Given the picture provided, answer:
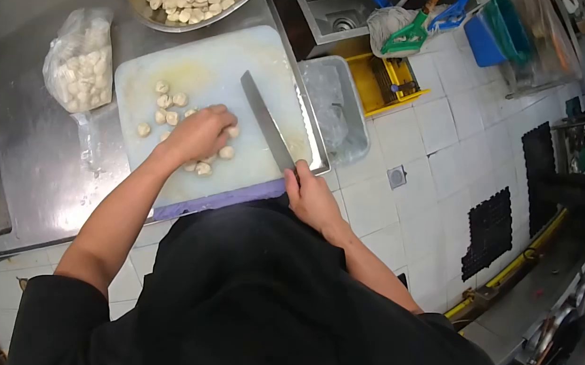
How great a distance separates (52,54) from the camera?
424 mm

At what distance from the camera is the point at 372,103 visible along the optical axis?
1.426 meters

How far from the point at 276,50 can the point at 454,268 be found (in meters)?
1.844

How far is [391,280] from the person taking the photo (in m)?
0.447

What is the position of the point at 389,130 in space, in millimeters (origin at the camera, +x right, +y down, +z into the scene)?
(572, -285, 1603)

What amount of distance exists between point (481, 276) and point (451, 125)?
3.687 ft

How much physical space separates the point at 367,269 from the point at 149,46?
66.9 cm

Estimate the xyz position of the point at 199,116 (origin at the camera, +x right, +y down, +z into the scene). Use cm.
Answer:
(-16.4, -11.8, 48.9)

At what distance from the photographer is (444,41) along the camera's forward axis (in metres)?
1.575

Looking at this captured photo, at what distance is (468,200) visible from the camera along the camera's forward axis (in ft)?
5.635

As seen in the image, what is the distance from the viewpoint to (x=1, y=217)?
807 millimetres

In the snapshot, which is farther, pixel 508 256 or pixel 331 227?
pixel 508 256

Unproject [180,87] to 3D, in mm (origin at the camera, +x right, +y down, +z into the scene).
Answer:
(-237, -201, 562)

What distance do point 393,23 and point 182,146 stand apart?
2.521 ft

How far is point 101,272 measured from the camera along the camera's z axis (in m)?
0.325

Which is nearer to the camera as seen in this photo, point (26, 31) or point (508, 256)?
point (26, 31)

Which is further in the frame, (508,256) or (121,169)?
(508,256)

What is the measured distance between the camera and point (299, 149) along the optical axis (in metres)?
0.600

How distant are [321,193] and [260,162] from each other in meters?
0.151

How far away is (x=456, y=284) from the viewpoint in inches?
67.03

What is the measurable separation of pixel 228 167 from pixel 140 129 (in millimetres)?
204
